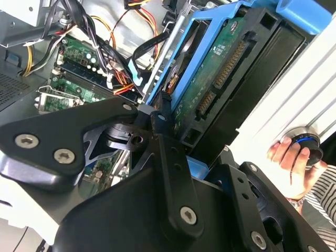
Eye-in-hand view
Operator: How much distance separates the camera from the blue-ringed knob at (308, 144)? Answer in centimeters. Reply in plain English.
Robot: Estimated at 39.2 centimetres.
Operator: Does pixel (12, 37) or pixel (154, 198) sit farther from the camera? Reply in plain English.
Robot: Pixel (12, 37), it's more distant.
Operator: is pixel (284, 138) closer than 90 centimetres to the camera
(yes/no)
Robot: yes
